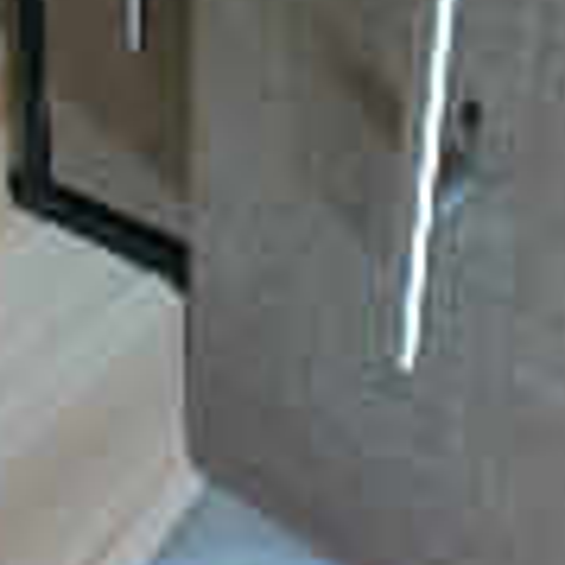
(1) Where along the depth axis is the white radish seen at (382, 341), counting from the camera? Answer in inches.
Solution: not in frame
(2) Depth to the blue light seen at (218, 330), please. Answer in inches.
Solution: not found
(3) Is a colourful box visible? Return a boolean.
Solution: false
